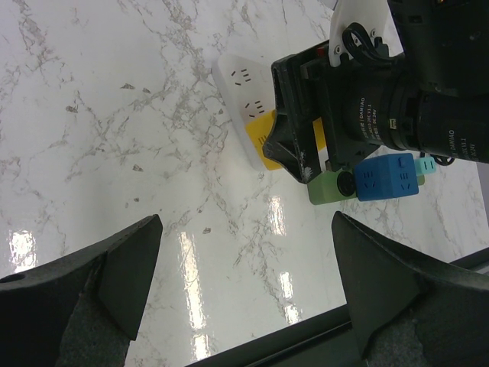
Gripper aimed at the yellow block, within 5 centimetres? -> no
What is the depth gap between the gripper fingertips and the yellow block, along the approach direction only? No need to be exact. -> ~17 centimetres
